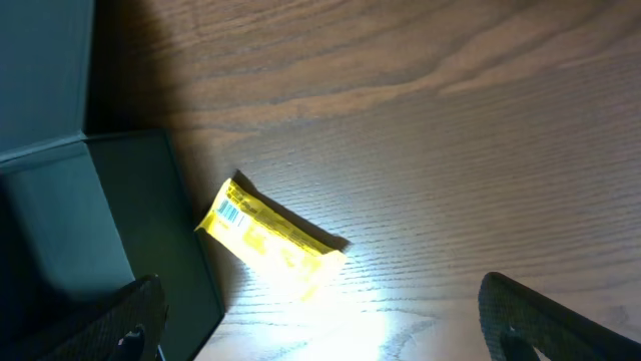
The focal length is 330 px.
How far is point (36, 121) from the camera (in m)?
0.206
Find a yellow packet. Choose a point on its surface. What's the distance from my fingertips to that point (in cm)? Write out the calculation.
Where the fingertips would meet: pixel (316, 298), depth: about 9.5 cm
Yellow packet: pixel (287, 257), depth: about 26.2 cm
Forward = object depth - fingertip depth = 26.2 - 9.5 = 16.7 cm
Right of the fingertips: about -2.4 cm
Down from the fingertips: about 2.8 cm
Total distance = sqrt(forward^2 + right^2 + down^2) = sqrt(16.7^2 + (-2.4)^2 + 2.8^2) = 17.1 cm
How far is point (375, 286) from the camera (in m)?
0.273
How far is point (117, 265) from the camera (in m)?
0.314
